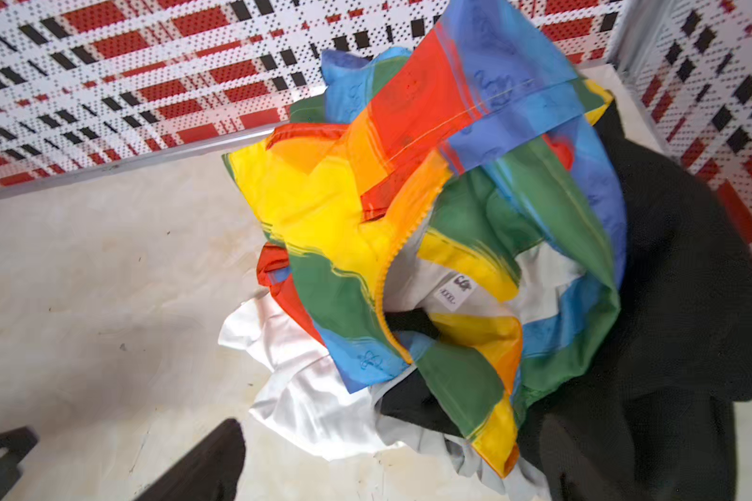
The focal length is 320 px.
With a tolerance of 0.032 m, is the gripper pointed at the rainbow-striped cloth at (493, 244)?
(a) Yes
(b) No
(b) No
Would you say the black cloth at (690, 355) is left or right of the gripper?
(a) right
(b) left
(a) right
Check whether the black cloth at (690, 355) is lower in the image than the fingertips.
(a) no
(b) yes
(a) no
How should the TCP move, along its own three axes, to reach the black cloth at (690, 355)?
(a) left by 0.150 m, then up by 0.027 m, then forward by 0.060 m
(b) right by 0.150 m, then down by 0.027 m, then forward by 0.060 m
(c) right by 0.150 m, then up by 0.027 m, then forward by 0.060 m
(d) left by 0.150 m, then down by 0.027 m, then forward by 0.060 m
(b) right by 0.150 m, then down by 0.027 m, then forward by 0.060 m
